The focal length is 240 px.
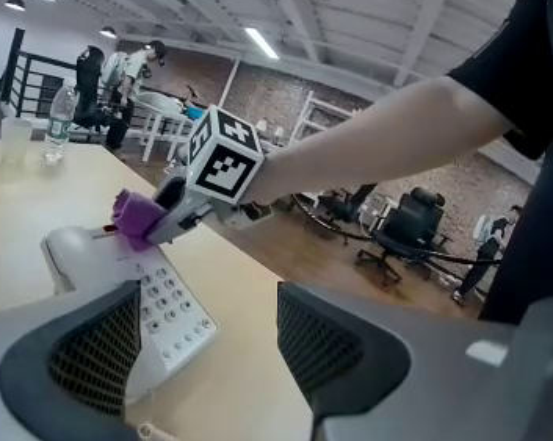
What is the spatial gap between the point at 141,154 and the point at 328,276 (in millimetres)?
3024

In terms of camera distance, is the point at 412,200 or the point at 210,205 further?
the point at 412,200

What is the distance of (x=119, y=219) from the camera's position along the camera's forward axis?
24.8 centimetres

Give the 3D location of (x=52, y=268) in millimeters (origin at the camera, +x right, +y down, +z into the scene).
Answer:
(-232, 64, 183)

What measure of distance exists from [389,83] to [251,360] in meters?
5.461

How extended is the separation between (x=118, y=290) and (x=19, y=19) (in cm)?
654.5

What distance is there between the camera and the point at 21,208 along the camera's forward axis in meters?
0.261

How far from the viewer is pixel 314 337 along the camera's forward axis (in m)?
0.081

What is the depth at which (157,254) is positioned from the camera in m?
0.320

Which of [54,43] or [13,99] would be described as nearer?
[13,99]

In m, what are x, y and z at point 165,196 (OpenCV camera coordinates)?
(-0.160, -0.032, 0.316)

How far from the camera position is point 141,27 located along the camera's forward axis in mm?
3901

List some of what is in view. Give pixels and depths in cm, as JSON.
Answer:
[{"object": "phone", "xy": [146, 311], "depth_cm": 24.7}, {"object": "cloth", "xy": [137, 215], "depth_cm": 26.2}]

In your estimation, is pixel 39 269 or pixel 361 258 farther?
pixel 361 258

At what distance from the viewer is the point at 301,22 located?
2.857 metres

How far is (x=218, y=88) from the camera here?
4.781m

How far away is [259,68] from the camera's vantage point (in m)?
4.665

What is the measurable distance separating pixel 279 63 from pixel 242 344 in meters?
5.588
